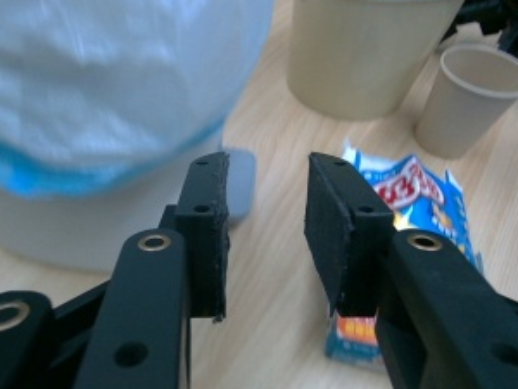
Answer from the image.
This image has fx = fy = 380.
What's the cup near (484, 78)'s width (cm)? Round it. Answer: 7cm
How much is the distance from the cup near (484, 78) to the beige container near (366, 31) (cm)? Round it. Answer: 13cm
What distance separates the beige container near (366, 31) from the camera (cm)? Round it. Answer: 31cm
